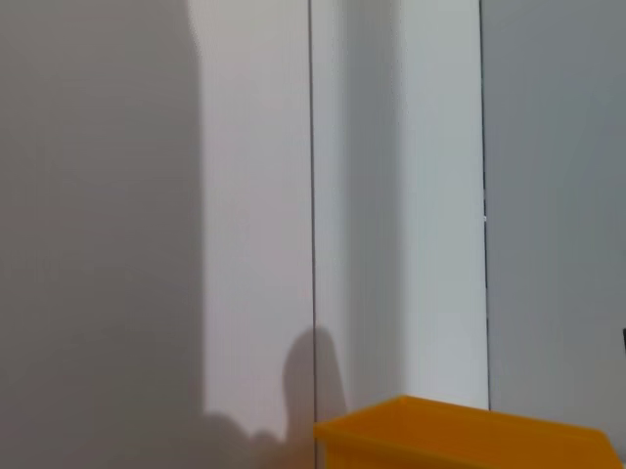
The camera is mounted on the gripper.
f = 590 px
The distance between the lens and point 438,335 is 0.76 m.
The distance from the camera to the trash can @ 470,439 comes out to 0.52 m.
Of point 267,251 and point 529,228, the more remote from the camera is point 529,228.
